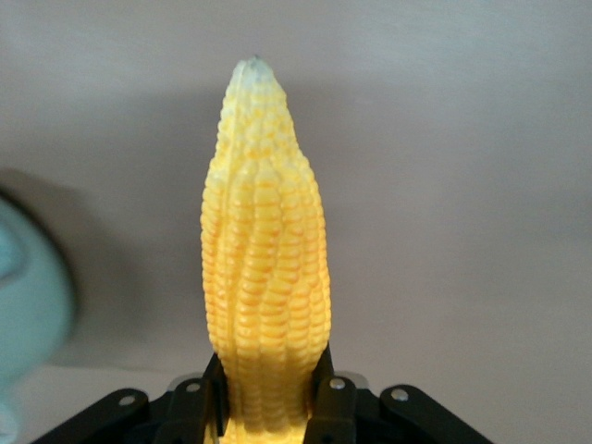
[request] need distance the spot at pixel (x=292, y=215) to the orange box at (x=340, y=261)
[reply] not visible
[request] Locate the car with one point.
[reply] car not visible
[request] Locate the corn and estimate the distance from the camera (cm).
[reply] (x=265, y=250), 11.4 cm
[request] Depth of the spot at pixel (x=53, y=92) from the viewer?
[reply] 31.8 cm
